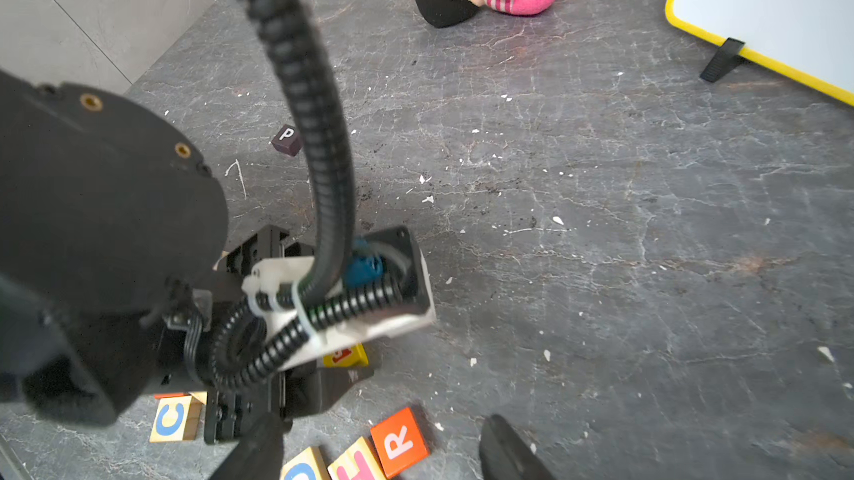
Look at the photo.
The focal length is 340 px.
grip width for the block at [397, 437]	3 centimeters
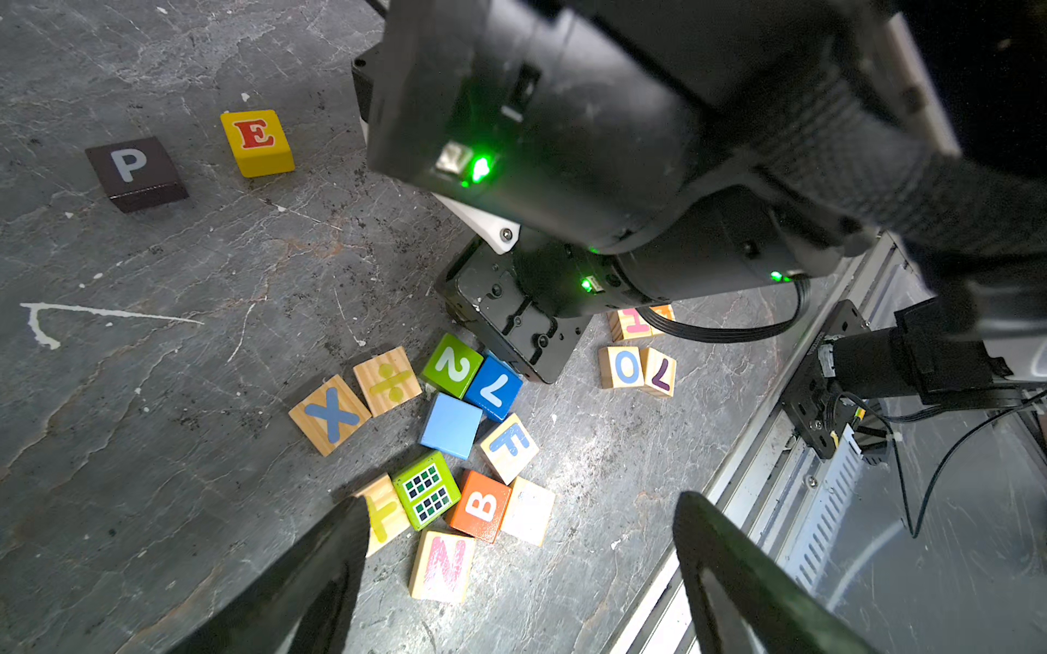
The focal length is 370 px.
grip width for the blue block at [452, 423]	3 centimeters
